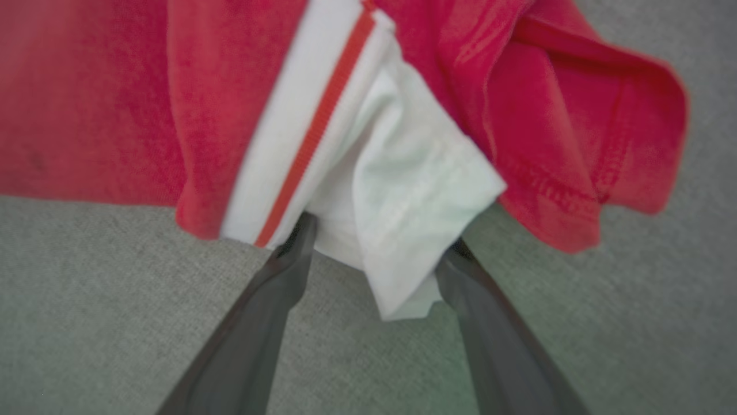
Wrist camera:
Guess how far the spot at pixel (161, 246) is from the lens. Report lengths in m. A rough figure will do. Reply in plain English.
The spot at pixel (161, 246) lies at roughly 0.10 m from the camera.
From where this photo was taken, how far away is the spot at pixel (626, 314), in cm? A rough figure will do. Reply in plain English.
In this image, the depth of the spot at pixel (626, 314) is roughly 9 cm.
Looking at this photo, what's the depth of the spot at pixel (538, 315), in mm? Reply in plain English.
The spot at pixel (538, 315) lies at roughly 95 mm from the camera.
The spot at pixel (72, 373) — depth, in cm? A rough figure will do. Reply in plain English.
Along the camera's viewing axis, the spot at pixel (72, 373) is 11 cm out.
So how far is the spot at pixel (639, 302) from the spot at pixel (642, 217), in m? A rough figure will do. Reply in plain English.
The spot at pixel (639, 302) and the spot at pixel (642, 217) are 0.03 m apart.
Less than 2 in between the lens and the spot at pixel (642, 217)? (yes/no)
No.
